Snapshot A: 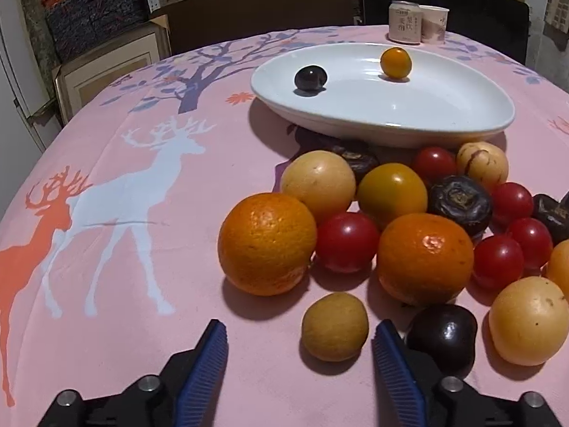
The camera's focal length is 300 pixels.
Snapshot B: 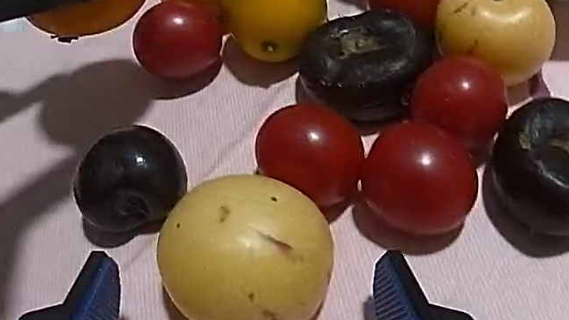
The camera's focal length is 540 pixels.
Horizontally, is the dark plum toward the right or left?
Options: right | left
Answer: left
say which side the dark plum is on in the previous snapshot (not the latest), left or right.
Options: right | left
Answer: right
